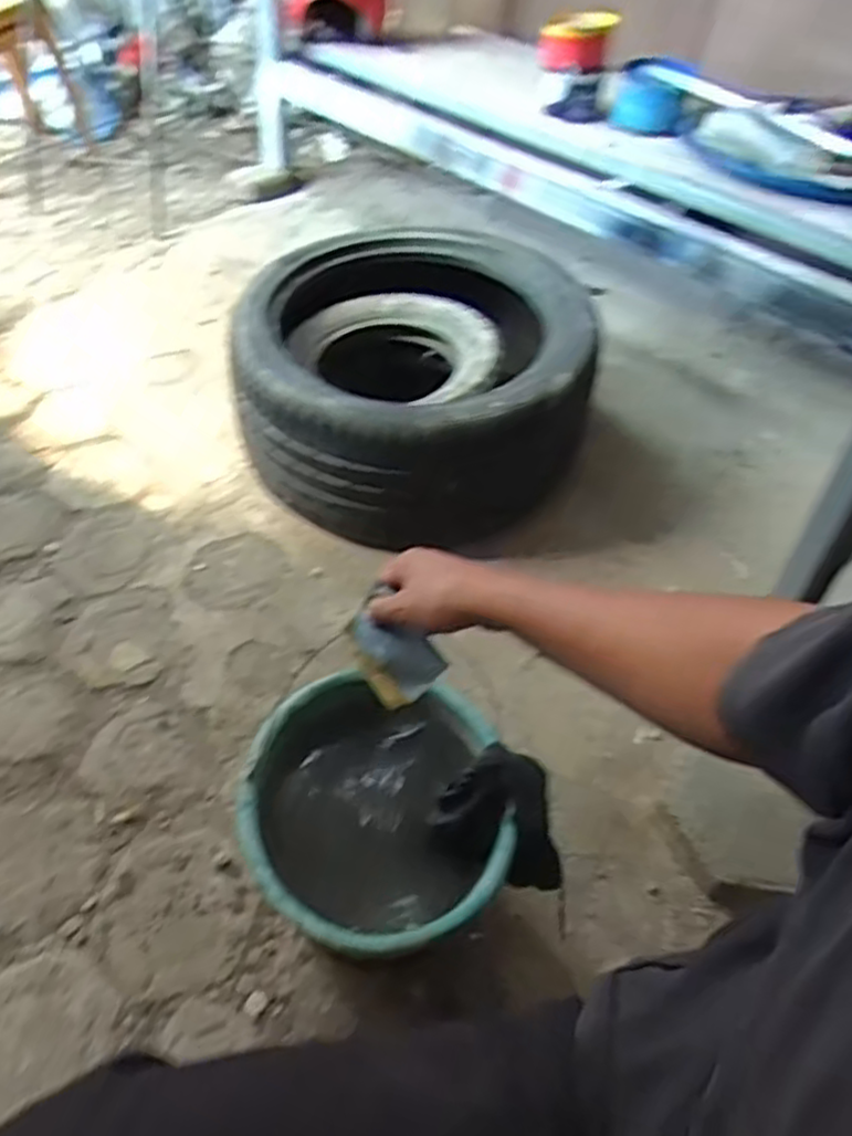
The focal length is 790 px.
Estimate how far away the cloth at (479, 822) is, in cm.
81.4
